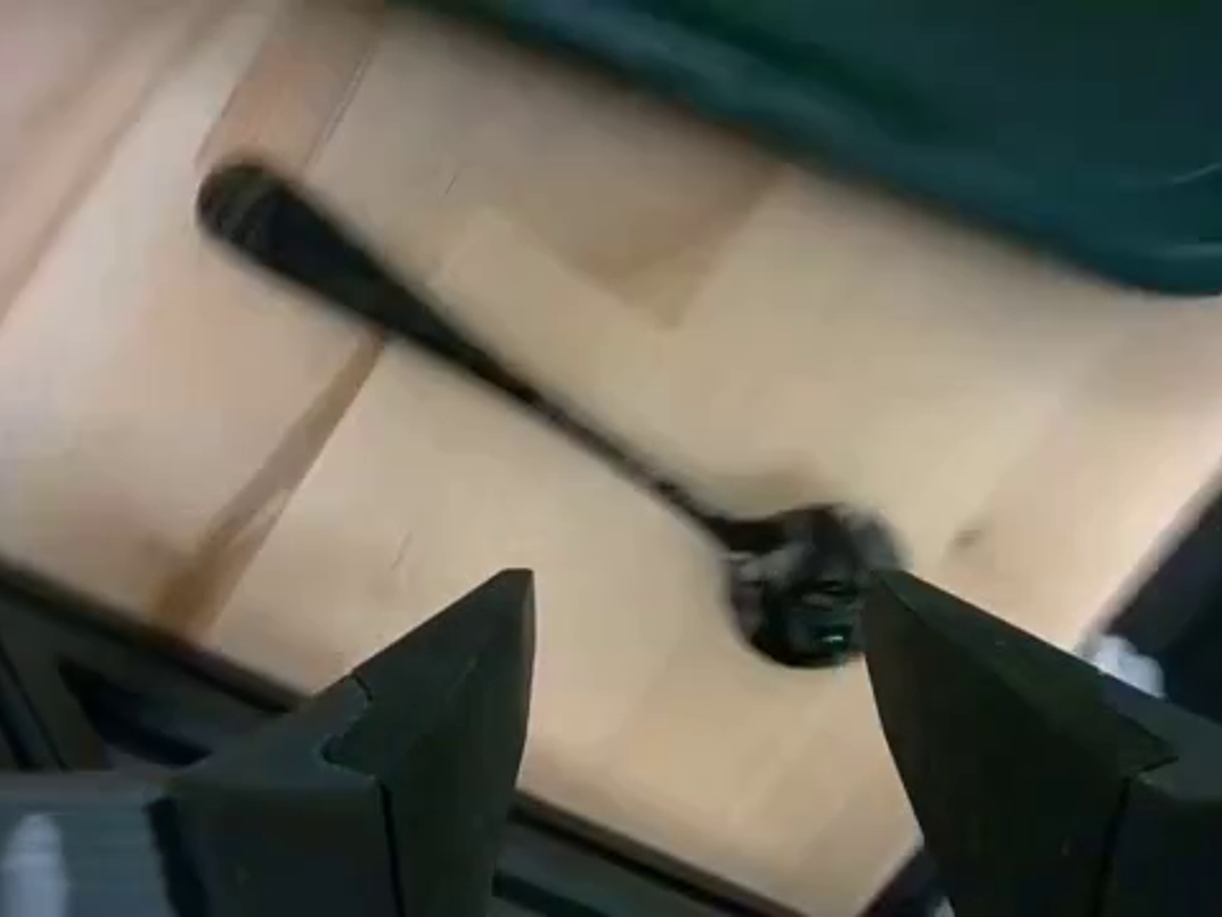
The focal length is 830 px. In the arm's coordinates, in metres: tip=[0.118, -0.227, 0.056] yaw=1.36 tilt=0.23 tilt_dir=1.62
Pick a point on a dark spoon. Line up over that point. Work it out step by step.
Dark spoon: pixel (553, 408)
Spot straight below the gripper: (607, 459)
Gap right in the image: about -0.012 m
Gap up in the image: about 0.012 m
Image right, in the arm's axes = (cos(yaw), sin(yaw)) = (cos(1.36), sin(1.36)) = (0.209, 0.978)
Image up, in the arm's axes = (-sin(yaw), cos(yaw)) = (-0.978, 0.209)
Move = gap right * image right + gap up * image up = -0.012 * (0.209, 0.978) + 0.012 * (-0.978, 0.209) = (-0.014, -0.009) m
Goal = tip + move = (0.118, -0.227) + (-0.014, -0.009) = (0.104, -0.236) m
Distance to move = sqrt((-0.014)^2 + (-0.009)^2) = 0.017 m
Lined up already (within 0.02 m)? 0.017 < 0.02, so yes
